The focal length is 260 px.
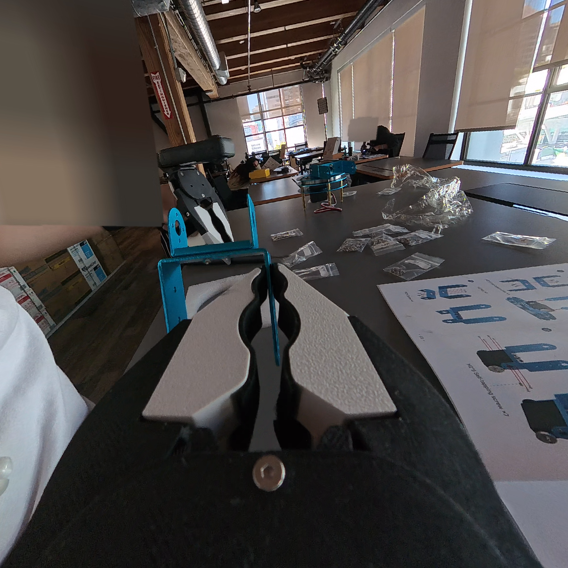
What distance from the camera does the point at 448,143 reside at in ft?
9.77

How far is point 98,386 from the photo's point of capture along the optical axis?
1.76 meters

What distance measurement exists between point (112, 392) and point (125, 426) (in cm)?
1.2

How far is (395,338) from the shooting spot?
0.771ft

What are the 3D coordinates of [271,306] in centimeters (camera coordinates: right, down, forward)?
(-0.7, 1.3, 14.1)

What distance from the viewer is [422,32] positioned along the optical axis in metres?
4.62

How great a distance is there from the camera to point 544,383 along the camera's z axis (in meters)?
0.17

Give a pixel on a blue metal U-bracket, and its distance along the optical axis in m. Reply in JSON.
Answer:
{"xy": [220, 254], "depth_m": 0.133}

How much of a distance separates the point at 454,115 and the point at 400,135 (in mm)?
1076

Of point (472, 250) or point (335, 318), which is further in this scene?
point (472, 250)

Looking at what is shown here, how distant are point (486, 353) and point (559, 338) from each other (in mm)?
54

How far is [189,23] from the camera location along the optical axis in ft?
12.18

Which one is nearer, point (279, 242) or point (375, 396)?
point (375, 396)

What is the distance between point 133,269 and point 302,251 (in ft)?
12.93

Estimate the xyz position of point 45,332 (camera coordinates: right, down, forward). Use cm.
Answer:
(-229.7, 47.6, 242.9)

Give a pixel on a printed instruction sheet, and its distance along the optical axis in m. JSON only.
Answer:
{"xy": [503, 366], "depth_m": 0.182}

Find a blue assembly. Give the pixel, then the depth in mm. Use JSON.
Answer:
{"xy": [326, 179], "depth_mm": 607}

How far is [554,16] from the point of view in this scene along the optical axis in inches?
118.47

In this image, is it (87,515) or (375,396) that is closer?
(87,515)

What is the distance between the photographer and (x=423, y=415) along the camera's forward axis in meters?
0.07
